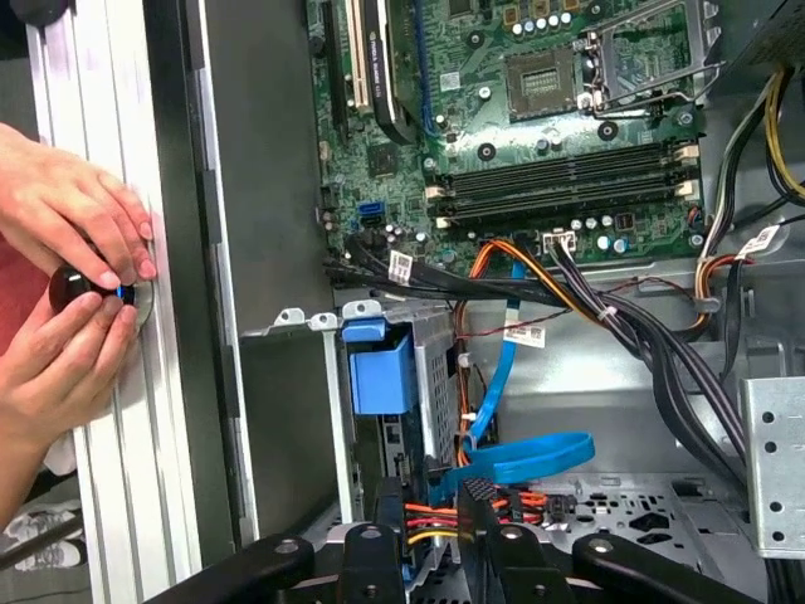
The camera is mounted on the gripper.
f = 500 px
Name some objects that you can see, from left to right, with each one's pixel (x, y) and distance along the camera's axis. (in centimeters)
- sneaker: [38, 519], 155.5 cm
- sneaker: [69, 553], 154.5 cm
- blue plastic latch: [383, 373], 20.8 cm
- blue flat cable: [494, 391], 28.3 cm
- green computer motherboard: [499, 135], 32.8 cm
- blue plastic latch: [527, 461], 17.7 cm
- silver metal bracket: [600, 37], 30.4 cm
- black cable bundle: [756, 118], 27.6 cm
- silver metal bracket: [774, 409], 16.4 cm

